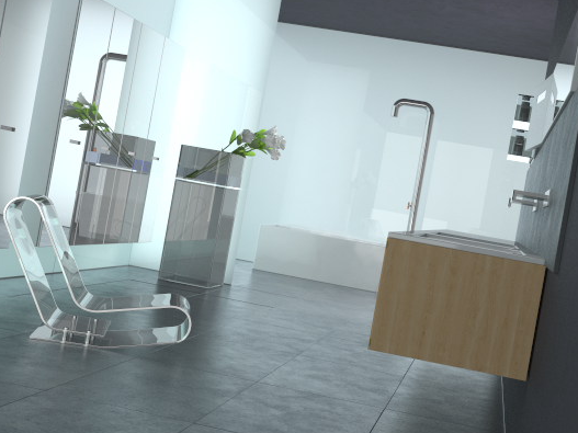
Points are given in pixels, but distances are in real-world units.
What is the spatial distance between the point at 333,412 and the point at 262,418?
570mm

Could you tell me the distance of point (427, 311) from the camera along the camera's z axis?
176 inches

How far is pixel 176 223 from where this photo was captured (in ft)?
34.9

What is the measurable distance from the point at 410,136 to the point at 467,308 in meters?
10.5

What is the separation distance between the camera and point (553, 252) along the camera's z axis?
3888 millimetres

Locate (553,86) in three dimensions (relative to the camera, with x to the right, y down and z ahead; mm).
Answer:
(1828, -903, 6627)

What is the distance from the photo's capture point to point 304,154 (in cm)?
1507

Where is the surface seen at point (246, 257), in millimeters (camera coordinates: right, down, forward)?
(-662, 631, 15246)

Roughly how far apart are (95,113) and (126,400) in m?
4.49

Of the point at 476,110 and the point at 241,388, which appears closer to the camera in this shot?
the point at 241,388

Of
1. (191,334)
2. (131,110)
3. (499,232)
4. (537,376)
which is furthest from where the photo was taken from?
(499,232)

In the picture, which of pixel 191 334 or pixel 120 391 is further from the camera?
pixel 191 334

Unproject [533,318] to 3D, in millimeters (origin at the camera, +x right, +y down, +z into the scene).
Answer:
(1108, 462, 4361)

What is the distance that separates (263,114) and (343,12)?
2.40 metres

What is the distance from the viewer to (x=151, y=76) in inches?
399

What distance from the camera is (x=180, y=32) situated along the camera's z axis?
37.7ft

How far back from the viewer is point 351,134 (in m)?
14.9

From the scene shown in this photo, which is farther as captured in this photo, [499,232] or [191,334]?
[499,232]

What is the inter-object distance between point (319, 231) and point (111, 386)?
8.78m

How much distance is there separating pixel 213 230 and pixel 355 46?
5.50 m

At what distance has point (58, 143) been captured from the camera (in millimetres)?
8347

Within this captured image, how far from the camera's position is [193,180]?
34.8 feet

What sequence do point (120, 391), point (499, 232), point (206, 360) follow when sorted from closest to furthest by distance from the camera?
point (120, 391)
point (206, 360)
point (499, 232)
